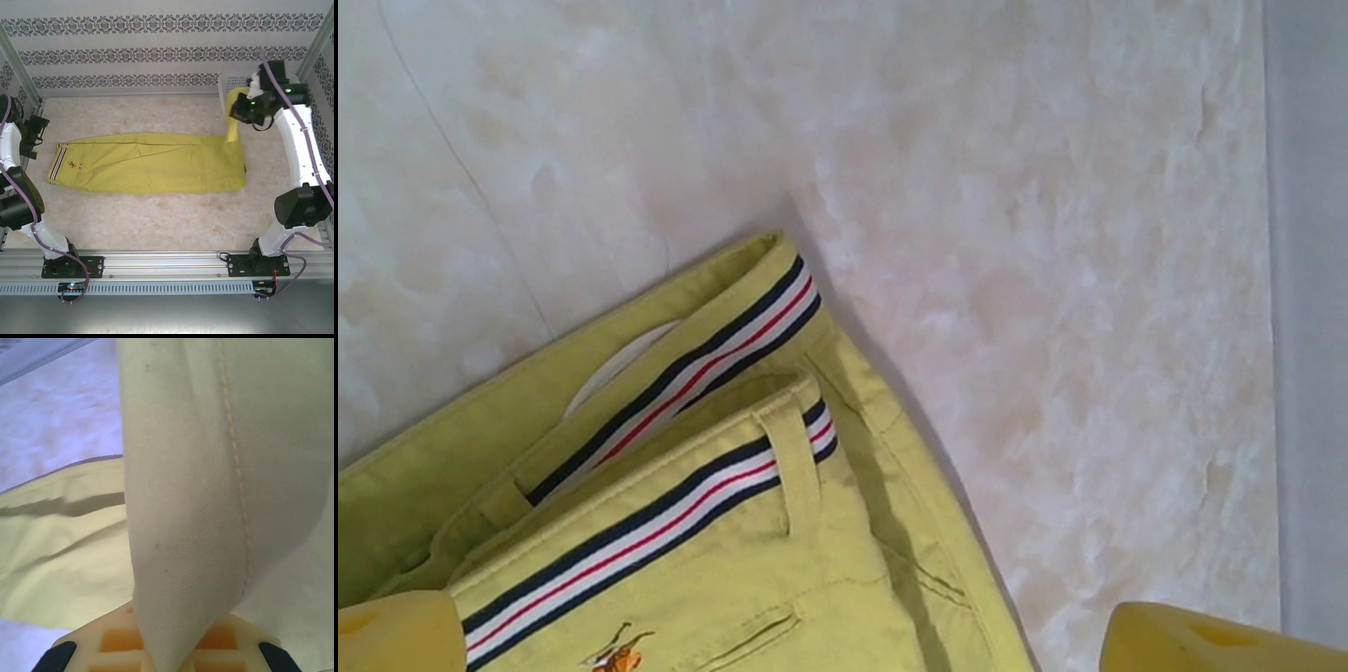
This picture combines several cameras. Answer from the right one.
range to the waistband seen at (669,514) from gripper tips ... 103 mm
